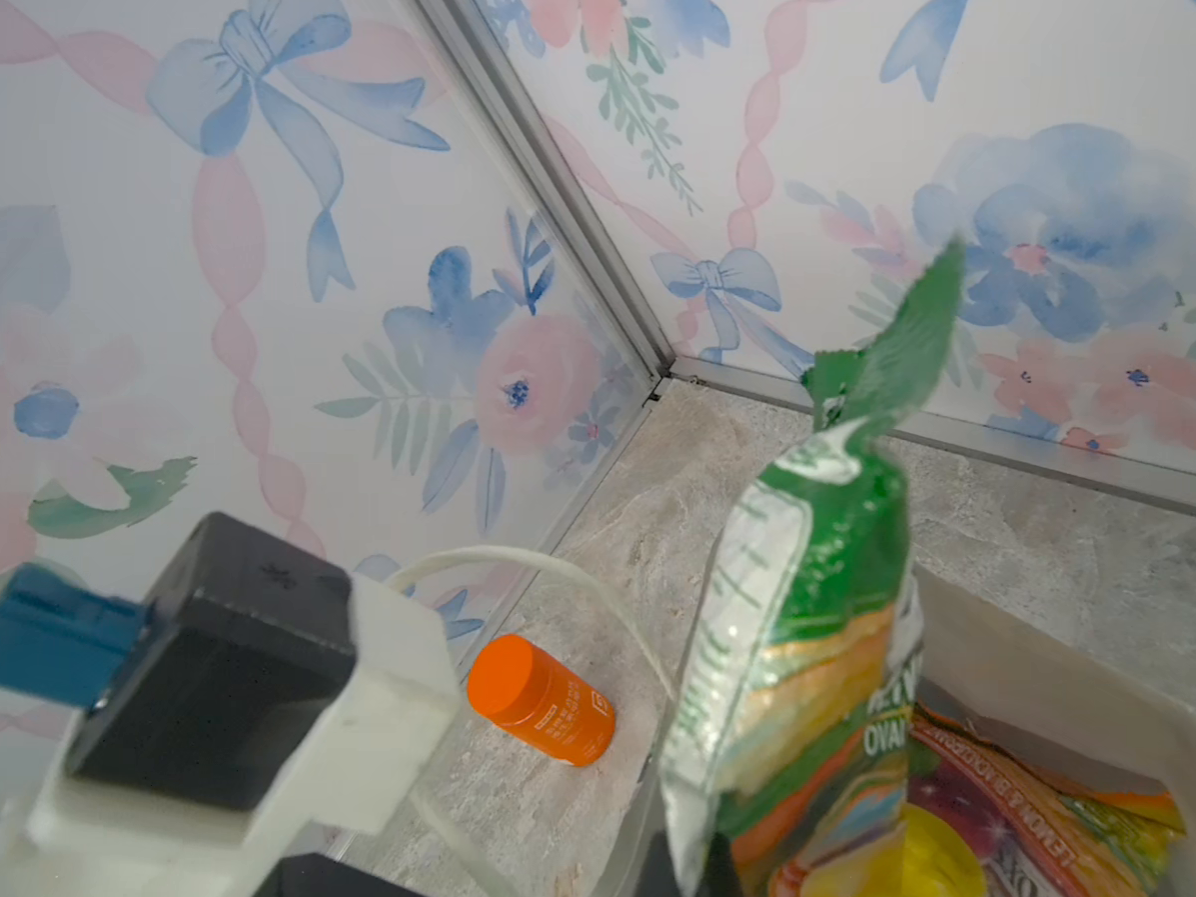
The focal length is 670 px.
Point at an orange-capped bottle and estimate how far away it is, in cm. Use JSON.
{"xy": [526, 690], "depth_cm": 41.8}
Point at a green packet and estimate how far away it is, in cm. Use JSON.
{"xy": [785, 794], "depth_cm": 8.8}
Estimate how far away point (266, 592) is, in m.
0.103
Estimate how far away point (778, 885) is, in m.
0.092
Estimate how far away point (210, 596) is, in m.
0.094
